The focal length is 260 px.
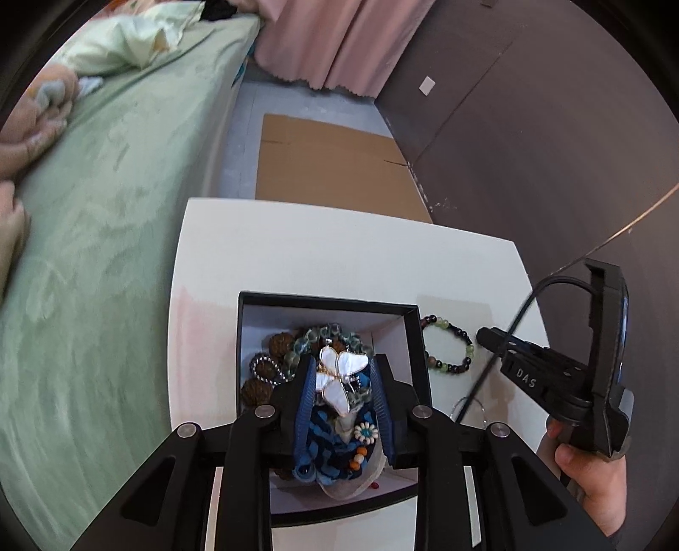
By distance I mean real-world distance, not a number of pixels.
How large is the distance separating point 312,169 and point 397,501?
37.60 inches

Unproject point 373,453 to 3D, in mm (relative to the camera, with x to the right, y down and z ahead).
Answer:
(18, 87, 124)

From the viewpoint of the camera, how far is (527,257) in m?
0.602

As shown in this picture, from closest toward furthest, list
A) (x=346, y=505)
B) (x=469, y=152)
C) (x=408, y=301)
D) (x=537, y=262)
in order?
(x=346, y=505)
(x=408, y=301)
(x=537, y=262)
(x=469, y=152)

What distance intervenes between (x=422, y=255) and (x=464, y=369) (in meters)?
0.120

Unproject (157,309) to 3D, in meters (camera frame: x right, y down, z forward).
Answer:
(-0.133, 0.010, 0.154)

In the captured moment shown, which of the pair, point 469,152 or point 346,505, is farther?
point 469,152

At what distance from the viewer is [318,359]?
0.145m

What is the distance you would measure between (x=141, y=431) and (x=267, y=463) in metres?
0.126

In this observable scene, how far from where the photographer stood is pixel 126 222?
0.513 feet

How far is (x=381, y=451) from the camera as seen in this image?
0.406 ft

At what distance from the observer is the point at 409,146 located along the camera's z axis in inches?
41.91

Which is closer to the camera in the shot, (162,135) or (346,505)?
(346,505)

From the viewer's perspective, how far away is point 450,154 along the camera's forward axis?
84.2 centimetres

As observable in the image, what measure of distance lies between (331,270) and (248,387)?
11.2cm

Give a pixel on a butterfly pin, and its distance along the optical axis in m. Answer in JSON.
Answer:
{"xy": [340, 375], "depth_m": 0.143}

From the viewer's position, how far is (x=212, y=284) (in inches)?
6.61

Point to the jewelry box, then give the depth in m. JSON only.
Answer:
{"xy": [327, 303], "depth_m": 0.137}

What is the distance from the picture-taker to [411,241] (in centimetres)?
25.4
